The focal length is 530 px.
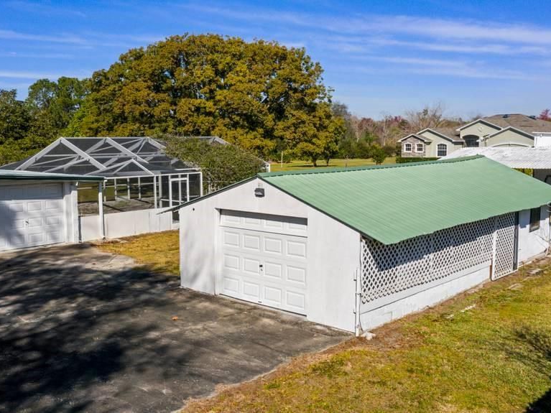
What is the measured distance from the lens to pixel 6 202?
17.8m

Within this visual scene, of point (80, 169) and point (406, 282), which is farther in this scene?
point (80, 169)

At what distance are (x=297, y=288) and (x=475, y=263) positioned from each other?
5552 millimetres

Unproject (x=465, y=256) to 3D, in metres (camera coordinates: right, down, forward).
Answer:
(4.78, 1.27, 13.70)

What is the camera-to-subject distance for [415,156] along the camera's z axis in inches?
2294

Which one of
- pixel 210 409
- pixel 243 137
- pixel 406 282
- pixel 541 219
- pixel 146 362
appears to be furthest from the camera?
pixel 243 137

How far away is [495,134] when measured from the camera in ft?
145

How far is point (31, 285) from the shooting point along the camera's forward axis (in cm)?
1364

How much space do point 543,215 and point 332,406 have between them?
13.6m

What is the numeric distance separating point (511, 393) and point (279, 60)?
103 feet

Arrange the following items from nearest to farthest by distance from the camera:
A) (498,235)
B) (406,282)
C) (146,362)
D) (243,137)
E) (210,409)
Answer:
(210,409), (146,362), (406,282), (498,235), (243,137)

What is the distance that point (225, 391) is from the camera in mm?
7904

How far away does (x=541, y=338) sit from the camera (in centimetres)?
1044

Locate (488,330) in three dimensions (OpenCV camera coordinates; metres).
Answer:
(4.24, 2.47, 10.81)

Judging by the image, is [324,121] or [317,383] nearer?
[317,383]

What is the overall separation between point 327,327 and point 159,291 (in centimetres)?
476

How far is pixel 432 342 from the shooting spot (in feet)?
32.8

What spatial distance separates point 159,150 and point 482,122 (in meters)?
34.5

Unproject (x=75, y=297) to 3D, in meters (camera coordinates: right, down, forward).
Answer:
(-4.88, 2.20, 12.67)

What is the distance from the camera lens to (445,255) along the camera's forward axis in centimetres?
1286

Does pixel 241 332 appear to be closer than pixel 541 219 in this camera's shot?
Yes

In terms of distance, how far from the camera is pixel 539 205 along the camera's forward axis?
16.4 metres

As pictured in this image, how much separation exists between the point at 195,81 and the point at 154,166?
1383 cm
